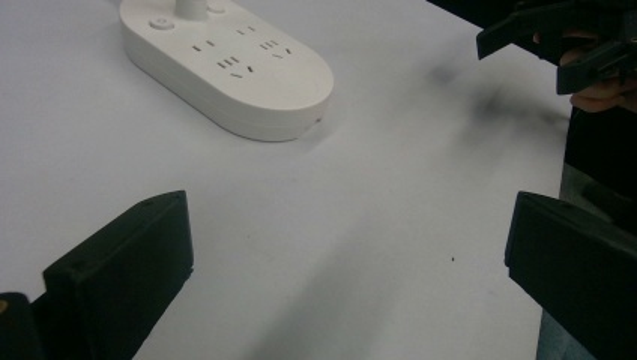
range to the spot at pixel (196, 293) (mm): 159
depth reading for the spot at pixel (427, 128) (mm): 295
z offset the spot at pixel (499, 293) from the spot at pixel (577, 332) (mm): 135
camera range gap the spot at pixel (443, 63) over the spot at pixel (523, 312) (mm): 184
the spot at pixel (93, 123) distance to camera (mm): 205
